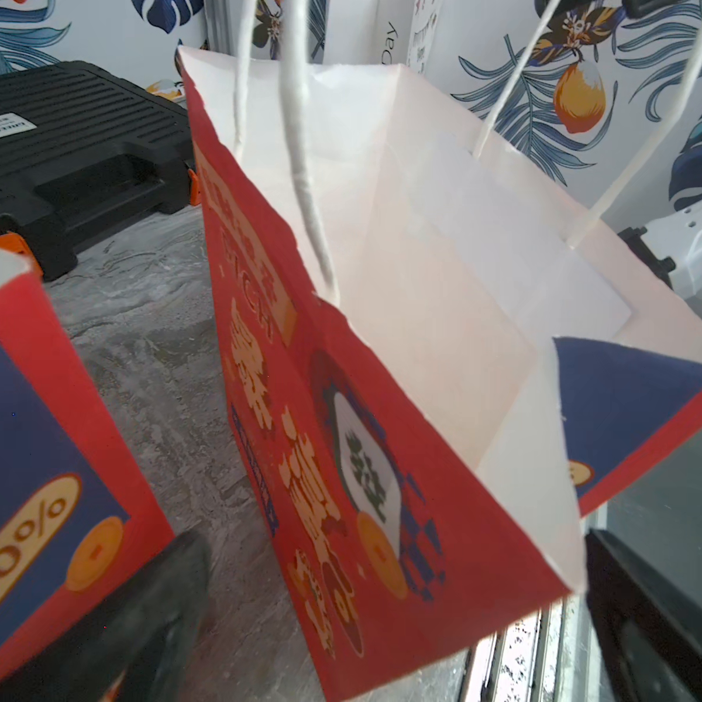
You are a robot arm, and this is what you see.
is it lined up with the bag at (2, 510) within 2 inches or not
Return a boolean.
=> false
